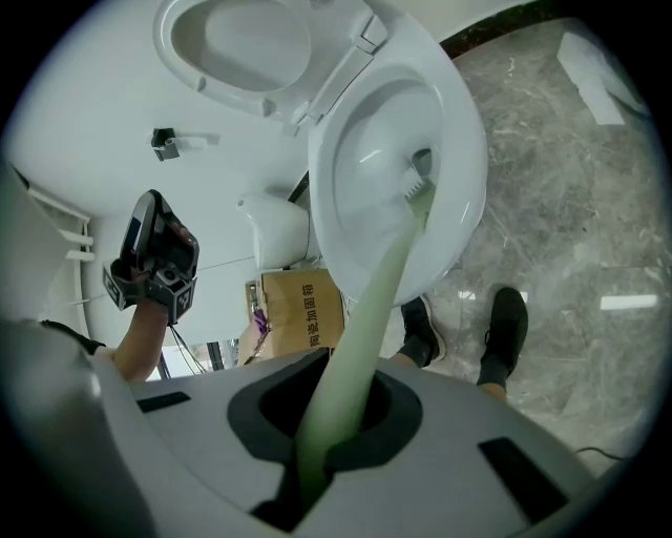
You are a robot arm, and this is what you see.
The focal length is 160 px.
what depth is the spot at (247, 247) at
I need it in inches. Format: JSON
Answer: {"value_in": 66.8}
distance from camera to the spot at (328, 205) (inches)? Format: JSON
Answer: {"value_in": 13.6}
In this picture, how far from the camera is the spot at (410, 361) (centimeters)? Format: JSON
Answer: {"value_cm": 38.0}
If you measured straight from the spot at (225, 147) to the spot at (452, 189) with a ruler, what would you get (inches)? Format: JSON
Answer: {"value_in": 47.1}
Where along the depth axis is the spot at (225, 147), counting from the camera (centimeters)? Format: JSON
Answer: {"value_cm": 72.5}
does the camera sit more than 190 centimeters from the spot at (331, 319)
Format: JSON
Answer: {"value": false}
